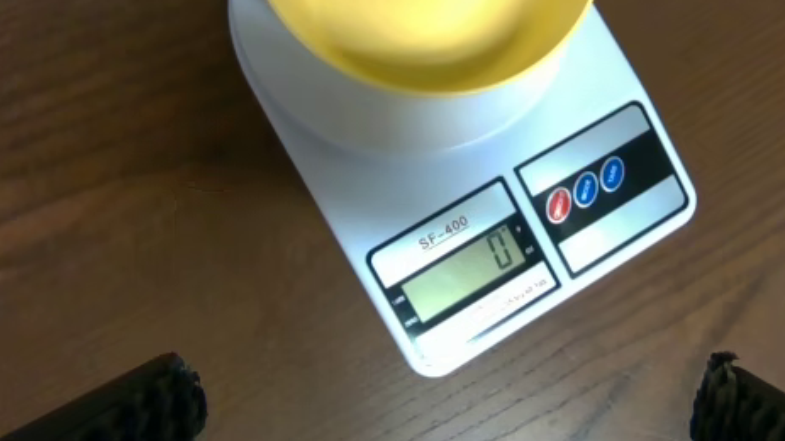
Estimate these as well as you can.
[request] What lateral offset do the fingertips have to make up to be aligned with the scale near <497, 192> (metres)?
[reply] Around 0.018 meters right.
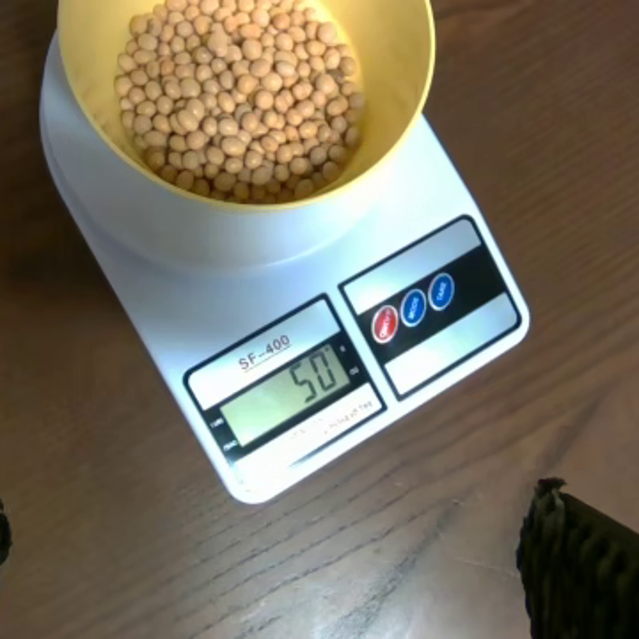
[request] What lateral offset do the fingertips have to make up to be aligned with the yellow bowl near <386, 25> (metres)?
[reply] Around 0.042 meters right.
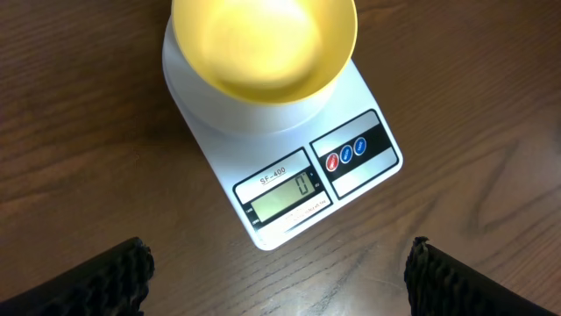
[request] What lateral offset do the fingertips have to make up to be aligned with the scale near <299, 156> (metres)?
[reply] Around 0.014 meters right.
